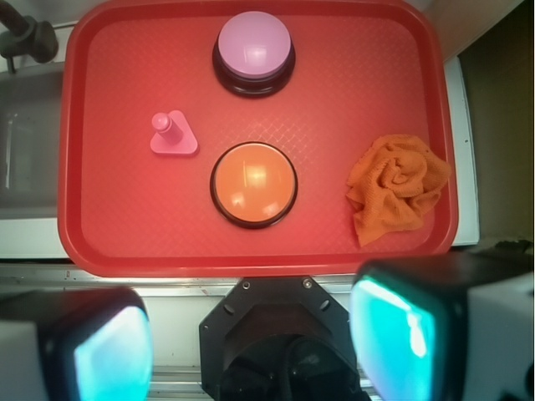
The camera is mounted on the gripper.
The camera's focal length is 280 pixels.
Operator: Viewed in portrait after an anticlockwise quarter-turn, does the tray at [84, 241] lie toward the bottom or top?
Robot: Bottom.
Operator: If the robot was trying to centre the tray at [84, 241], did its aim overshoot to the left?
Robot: No.
